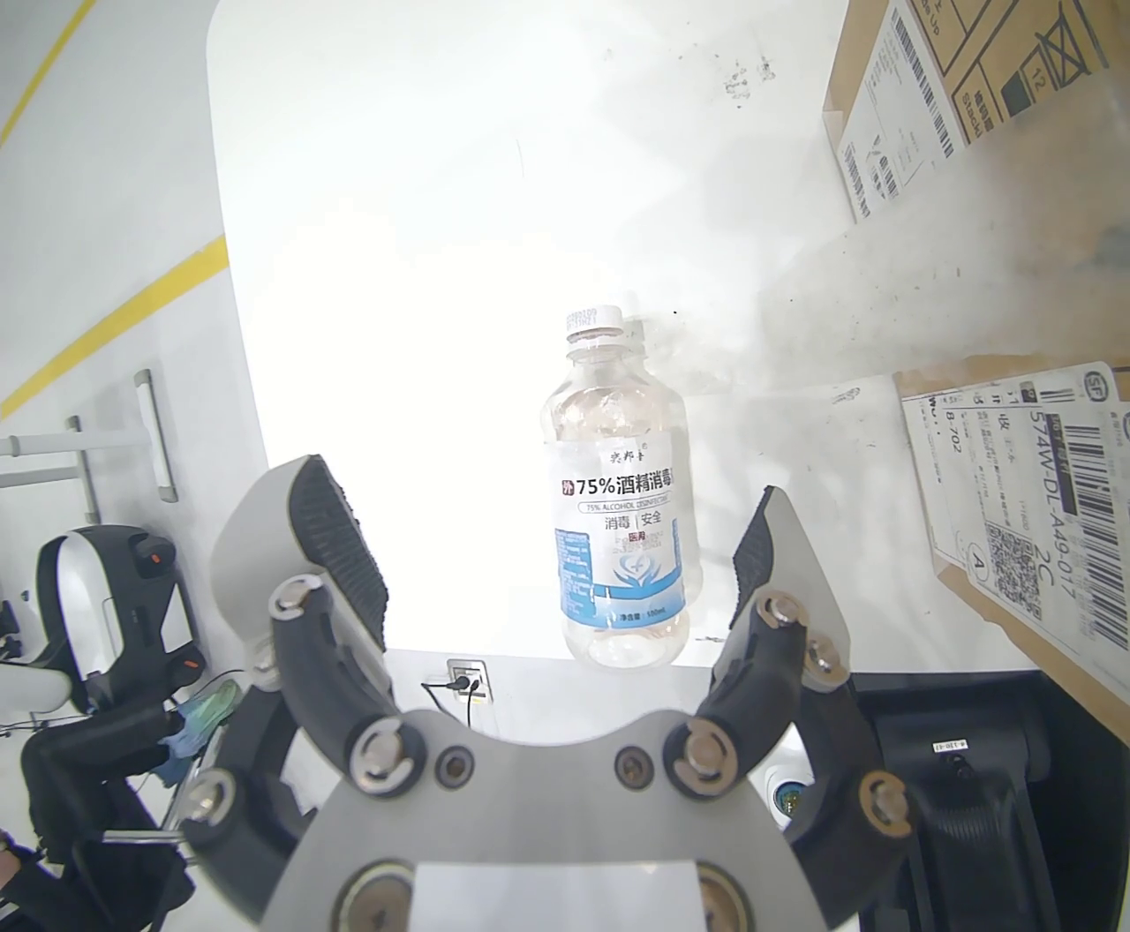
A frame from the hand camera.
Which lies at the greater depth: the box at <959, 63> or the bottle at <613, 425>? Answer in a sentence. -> Of the box at <959, 63> and the bottle at <613, 425>, the one with the larger depth is the bottle.
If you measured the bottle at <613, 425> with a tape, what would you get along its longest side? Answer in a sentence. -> The object referred to as the bottle at <613, 425> is roughly 174 millimeters long.
